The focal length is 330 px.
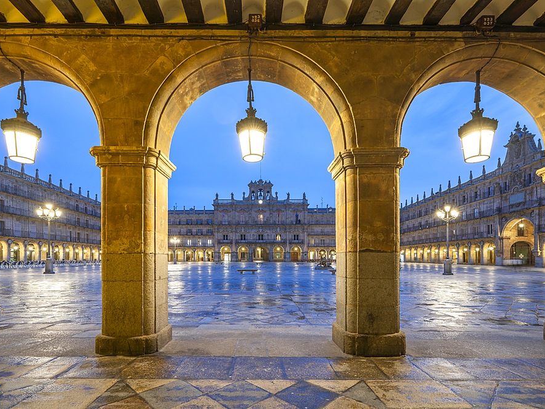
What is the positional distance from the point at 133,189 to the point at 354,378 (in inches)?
127

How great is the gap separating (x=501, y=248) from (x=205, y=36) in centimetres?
4199

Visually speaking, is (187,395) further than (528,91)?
No

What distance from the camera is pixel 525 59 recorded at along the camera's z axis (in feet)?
13.3

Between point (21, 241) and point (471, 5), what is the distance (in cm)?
4676

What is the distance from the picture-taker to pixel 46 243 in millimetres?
42387

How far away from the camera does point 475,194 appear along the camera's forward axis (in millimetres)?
42925

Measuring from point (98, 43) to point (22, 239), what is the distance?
143 ft

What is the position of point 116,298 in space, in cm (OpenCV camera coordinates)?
(-188, 114, 389)

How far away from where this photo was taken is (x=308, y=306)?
25.8ft

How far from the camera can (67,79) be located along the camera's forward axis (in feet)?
13.6

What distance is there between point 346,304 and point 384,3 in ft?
11.8

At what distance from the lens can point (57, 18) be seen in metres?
3.87

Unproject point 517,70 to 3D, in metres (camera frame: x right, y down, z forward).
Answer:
(3.15, -1.72, 4.21)

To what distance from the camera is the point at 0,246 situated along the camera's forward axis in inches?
1377

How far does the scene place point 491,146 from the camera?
3.96 meters

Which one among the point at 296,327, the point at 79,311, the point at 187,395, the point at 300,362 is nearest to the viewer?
the point at 187,395

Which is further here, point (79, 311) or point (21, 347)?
point (79, 311)

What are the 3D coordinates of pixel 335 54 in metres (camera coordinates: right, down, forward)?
(0.77, -1.84, 4.01)

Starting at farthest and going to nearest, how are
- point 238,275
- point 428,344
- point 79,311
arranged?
point 238,275 > point 79,311 > point 428,344

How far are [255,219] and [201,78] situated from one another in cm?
5958

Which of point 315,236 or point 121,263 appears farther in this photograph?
point 315,236

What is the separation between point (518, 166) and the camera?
3505cm
